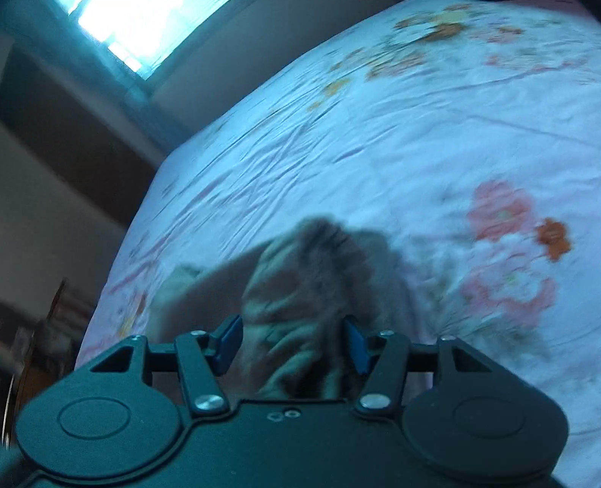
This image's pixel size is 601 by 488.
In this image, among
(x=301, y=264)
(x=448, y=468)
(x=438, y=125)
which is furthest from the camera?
(x=438, y=125)

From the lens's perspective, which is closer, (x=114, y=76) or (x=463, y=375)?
(x=463, y=375)

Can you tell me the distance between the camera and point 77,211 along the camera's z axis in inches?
72.82

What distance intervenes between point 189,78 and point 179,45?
0.733 feet

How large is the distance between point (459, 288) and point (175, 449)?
0.575 feet

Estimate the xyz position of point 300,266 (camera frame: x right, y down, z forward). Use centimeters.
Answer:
(0.0, 1.2, 14.9)

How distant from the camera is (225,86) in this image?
138.4 centimetres

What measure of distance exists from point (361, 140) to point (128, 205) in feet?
7.42

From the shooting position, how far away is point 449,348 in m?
0.08

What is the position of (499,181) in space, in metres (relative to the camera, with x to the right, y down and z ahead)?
(0.154, -0.050, 0.175)

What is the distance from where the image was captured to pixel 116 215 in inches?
82.29

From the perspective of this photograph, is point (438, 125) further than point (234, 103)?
No

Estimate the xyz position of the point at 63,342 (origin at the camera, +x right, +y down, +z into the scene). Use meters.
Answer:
(-1.666, 0.672, 1.364)

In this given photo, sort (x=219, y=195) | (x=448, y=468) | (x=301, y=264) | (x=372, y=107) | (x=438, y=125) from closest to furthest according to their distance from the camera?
1. (x=448, y=468)
2. (x=301, y=264)
3. (x=438, y=125)
4. (x=372, y=107)
5. (x=219, y=195)

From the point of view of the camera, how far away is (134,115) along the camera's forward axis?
1.34m

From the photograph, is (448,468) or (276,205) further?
(276,205)

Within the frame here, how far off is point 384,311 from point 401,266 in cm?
5.8

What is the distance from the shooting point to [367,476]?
0.114ft

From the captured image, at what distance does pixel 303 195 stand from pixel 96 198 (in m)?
2.40

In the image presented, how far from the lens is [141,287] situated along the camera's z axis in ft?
1.80

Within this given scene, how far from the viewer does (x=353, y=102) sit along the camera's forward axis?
15.52 inches

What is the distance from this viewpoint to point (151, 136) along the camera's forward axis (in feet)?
4.69

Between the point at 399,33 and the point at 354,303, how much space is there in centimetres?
66.0
